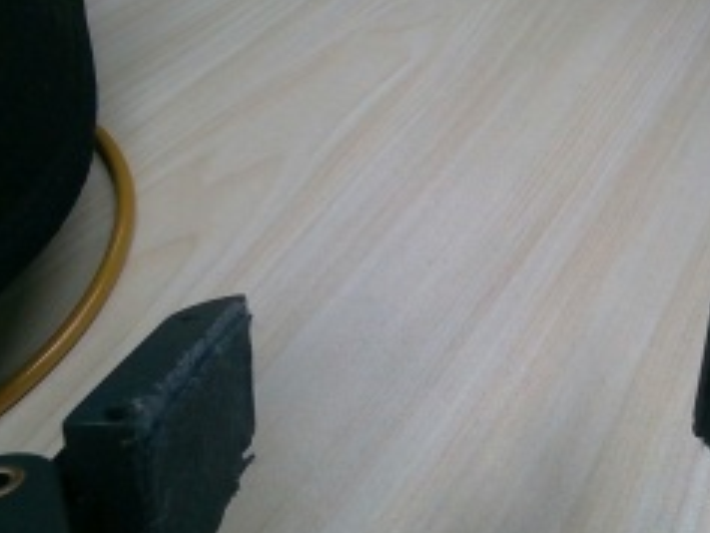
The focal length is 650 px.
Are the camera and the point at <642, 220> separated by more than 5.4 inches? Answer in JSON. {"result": true}
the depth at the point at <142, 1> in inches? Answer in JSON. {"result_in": 11.6}
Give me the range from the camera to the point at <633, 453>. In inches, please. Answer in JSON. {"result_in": 5.9}
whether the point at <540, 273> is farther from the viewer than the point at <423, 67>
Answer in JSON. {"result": false}
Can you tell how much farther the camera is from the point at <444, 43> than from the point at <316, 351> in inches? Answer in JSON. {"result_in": 3.4}
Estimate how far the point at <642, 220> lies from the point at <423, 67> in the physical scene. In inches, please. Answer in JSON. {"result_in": 4.1}
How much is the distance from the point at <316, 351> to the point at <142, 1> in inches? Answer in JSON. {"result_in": 7.8}
